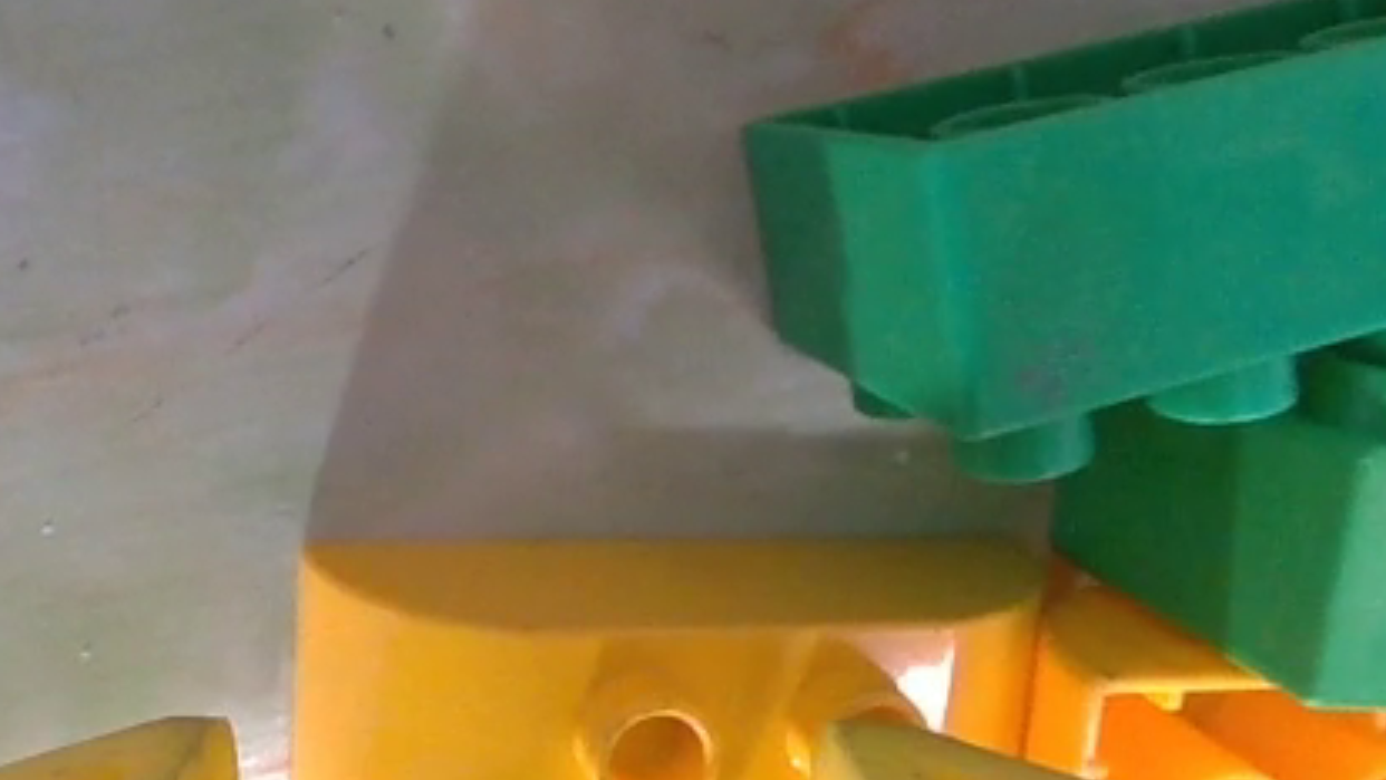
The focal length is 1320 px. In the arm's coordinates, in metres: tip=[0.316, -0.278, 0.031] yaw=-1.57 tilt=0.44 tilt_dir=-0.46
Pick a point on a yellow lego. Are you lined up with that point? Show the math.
Yellow lego: pixel (554, 741)
Where the gripper would land: (520, 701)
Gap right in the image ≈ 0.001 m
Gap up in the image ≈ -0.002 m
Image right, in the arm's axes = (cos(yaw), sin(yaw)) = (cos(-1.57), sin(-1.57)) = (0.001, -1.000)
Image up, in the arm's axes = (-sin(yaw), cos(yaw)) = (1.000, 0.001)
Move = gap right · image right + gap up · image up = 0.001 · (0.001, -1.000) + (-0.002) · (1.000, 0.001) = (-0.002, -0.001) m
Goal = tip + move = (0.316, -0.278) + (-0.002, -0.001) = (0.314, -0.279) m
Length of the move = √((-0.002)² + (-0.001)²) = 0.002 m
Lined up (within 0.02 m)? 0.002 < 0.02, so yes
